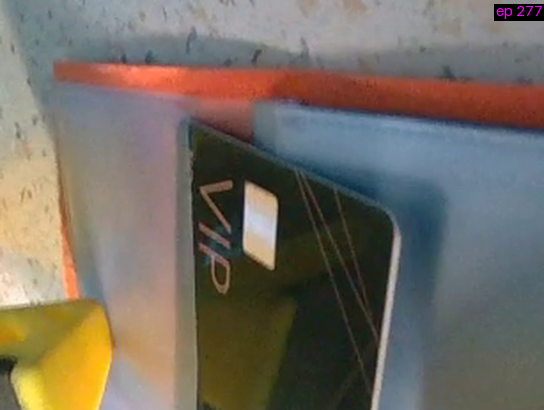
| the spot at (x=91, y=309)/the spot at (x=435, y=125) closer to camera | the spot at (x=435, y=125) |
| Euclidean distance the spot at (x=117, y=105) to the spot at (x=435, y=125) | 0.075 metres |
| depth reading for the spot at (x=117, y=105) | 0.141 metres |
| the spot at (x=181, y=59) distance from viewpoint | 0.131 metres |
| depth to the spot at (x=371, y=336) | 0.092 metres |
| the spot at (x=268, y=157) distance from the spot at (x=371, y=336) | 0.030 metres |
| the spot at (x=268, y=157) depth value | 0.104 metres |
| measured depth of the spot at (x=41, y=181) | 0.181 metres |
